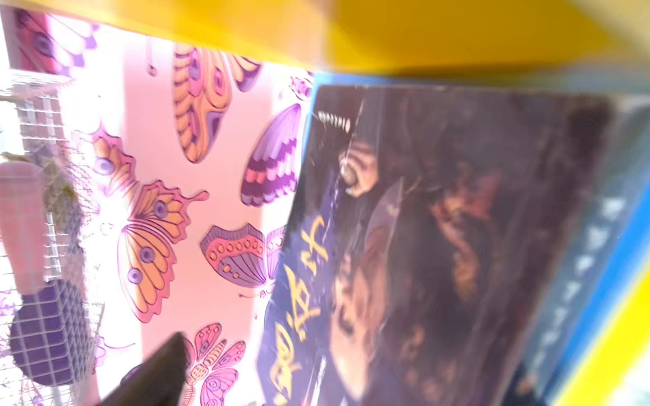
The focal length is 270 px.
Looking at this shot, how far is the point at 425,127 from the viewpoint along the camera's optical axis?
0.094 meters

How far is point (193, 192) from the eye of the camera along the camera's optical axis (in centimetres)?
39.2

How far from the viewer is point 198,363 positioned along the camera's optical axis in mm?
517

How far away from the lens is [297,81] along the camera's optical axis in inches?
15.57

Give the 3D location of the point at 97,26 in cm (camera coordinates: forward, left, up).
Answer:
(28.0, 24.7, 18.0)

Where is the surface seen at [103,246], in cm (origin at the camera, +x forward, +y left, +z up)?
(36.6, 30.4, -5.6)

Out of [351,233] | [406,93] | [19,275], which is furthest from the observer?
[19,275]

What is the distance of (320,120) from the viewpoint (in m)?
0.147

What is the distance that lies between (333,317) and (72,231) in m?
0.245

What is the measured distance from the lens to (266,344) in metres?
0.191

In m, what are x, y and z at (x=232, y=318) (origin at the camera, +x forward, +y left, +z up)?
(0.511, 0.173, -0.200)

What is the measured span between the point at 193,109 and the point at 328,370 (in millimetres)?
338

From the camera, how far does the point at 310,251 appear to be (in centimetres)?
15.1

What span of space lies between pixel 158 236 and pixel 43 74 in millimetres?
218

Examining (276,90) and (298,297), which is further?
(276,90)

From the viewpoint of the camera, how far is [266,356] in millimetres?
190

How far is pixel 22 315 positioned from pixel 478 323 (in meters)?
0.306

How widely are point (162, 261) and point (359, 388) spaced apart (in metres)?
0.394

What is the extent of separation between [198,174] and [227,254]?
13.9cm

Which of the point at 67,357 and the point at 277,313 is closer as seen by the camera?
the point at 277,313

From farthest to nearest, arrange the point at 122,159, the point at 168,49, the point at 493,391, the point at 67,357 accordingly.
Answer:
the point at 122,159 → the point at 168,49 → the point at 67,357 → the point at 493,391

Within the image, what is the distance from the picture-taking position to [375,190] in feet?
0.370

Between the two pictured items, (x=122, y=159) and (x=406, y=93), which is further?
(x=122, y=159)
